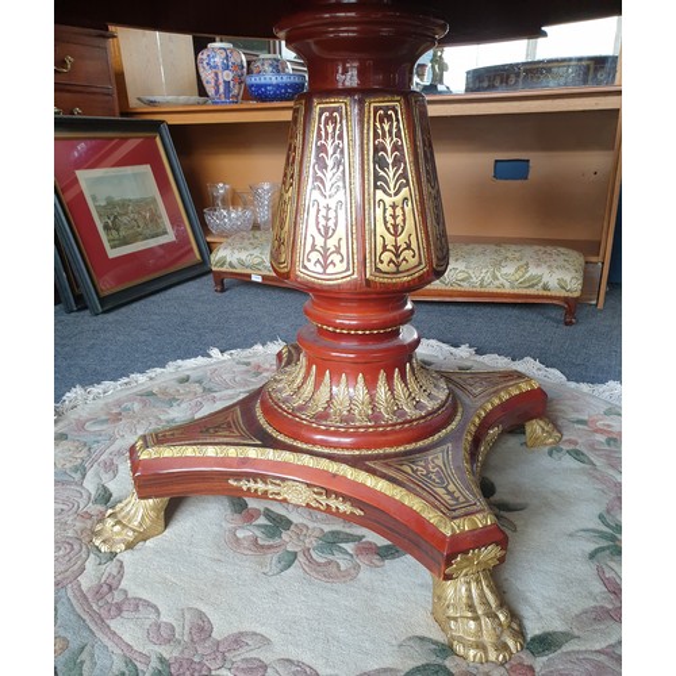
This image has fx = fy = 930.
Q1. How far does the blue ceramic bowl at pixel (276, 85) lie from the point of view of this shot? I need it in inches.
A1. 118.4 in

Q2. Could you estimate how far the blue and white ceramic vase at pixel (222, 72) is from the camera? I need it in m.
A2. 3.126 m

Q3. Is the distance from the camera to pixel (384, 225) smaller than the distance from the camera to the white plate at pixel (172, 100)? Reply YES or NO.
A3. YES

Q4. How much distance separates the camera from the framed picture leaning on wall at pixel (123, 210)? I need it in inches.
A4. 115.5 in

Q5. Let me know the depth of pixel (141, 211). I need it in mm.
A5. 3000 mm

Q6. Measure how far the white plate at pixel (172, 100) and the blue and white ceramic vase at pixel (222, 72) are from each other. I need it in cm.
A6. 20.0 cm

